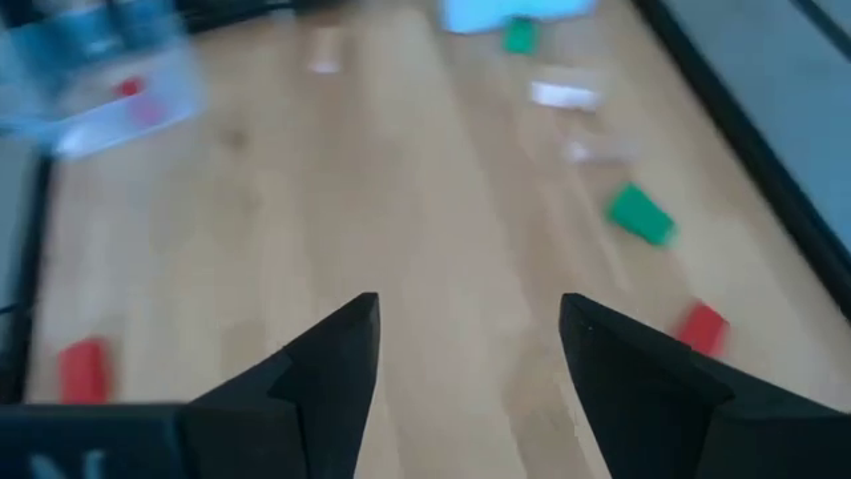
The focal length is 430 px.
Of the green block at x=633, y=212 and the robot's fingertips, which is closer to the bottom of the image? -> The robot's fingertips are nearer the bottom of the image than the green block at x=633, y=212.
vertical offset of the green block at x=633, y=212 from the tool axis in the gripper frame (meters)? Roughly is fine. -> You'd move 0.06 meters down.
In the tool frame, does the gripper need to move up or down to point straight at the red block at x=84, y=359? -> Move the gripper down.
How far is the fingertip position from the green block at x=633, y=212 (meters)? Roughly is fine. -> Distance is 0.34 meters.
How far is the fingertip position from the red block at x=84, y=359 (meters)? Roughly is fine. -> Distance is 0.44 meters.
